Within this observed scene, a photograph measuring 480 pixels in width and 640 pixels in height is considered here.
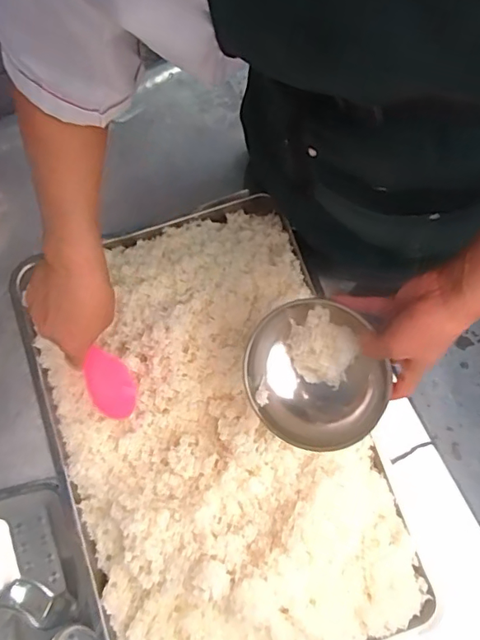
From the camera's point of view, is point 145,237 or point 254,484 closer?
point 254,484

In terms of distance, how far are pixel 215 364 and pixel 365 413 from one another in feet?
0.671

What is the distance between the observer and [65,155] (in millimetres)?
429

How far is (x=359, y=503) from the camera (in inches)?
23.78

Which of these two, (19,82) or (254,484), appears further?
(254,484)

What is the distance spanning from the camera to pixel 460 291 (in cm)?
40.8

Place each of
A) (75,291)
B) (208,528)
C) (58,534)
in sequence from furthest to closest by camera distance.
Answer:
1. (58,534)
2. (208,528)
3. (75,291)

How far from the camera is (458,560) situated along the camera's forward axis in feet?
2.171

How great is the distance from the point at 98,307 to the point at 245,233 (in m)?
0.284

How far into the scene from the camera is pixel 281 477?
0.596m

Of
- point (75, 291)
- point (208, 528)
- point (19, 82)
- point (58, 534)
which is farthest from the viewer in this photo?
point (58, 534)

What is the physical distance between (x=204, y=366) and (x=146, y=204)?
0.287 metres

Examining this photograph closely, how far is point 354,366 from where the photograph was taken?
522 mm

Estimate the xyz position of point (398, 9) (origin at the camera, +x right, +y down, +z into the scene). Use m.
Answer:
(0.064, -0.125, 0.202)

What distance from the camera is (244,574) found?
53.6cm

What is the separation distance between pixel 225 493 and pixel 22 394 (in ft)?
1.012

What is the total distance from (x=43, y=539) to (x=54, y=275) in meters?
0.363

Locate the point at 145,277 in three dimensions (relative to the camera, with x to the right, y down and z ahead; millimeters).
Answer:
(-122, -55, 655)

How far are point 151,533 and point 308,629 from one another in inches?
7.96

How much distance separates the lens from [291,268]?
68.3cm

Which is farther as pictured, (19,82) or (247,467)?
(247,467)

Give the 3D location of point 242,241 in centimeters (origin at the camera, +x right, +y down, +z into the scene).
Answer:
(0.4, -10.7, 68.7)

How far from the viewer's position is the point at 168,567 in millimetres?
564
